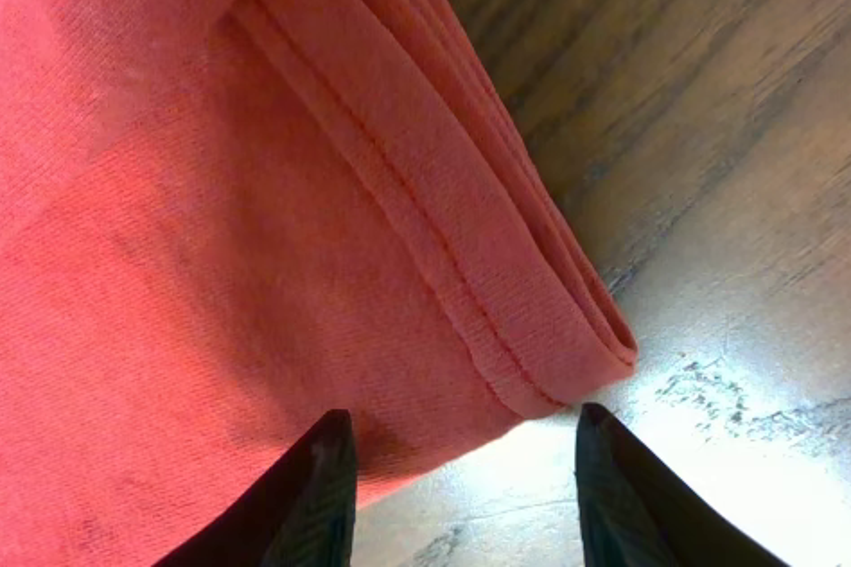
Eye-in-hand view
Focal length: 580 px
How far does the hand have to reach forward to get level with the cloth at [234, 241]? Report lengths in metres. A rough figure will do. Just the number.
0.02

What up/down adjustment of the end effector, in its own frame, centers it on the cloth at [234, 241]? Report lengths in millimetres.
29 up

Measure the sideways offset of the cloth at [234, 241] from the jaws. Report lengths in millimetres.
40 to the left

